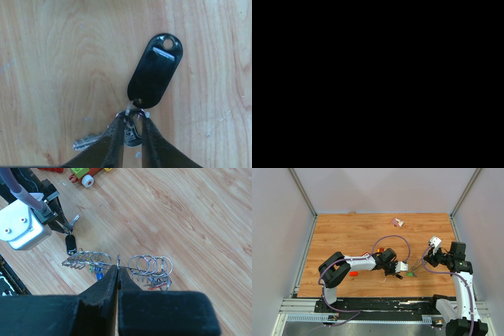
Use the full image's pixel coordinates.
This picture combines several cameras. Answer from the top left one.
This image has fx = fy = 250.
The true width of the black key at (155, 70) is 2 centimeters.
Looking through the camera, the black key at (155, 70) is about 15 centimeters away.
